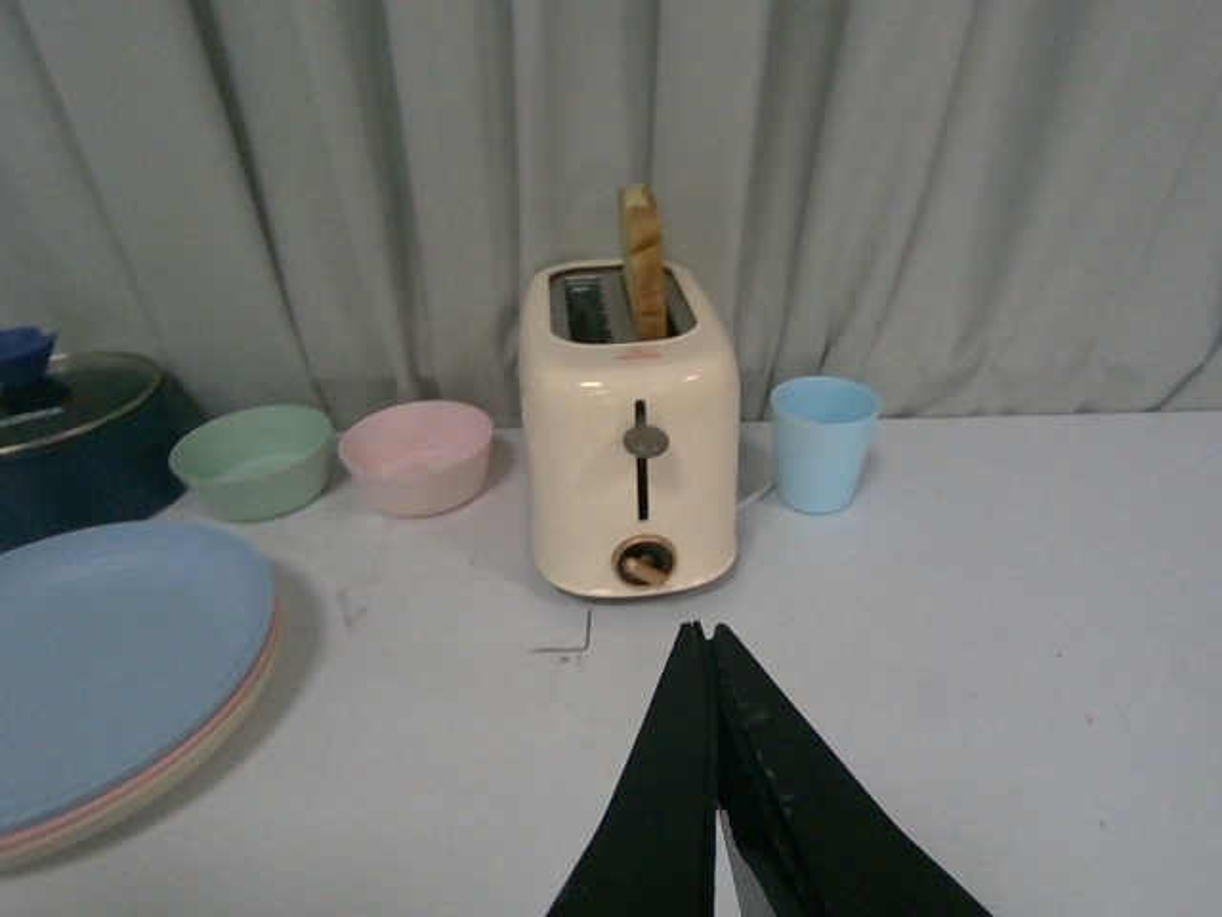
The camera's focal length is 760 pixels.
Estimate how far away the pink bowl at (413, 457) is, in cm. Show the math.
True size: about 11.3 cm
Edge pixels: (340, 459), (487, 459)
Size in pixels = 487 - 340 = 147 px
Distance from the camera = focal length * true size / size in pixels = 760 * 11.3 / 147 = 58.4 cm
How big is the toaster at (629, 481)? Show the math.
True size: about 18.7 cm
Edge pixels: (629, 306), (629, 597)
Size in pixels = 597 - 306 = 291 px
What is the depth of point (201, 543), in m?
0.50
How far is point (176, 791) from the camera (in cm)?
38.1
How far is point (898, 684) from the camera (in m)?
0.43
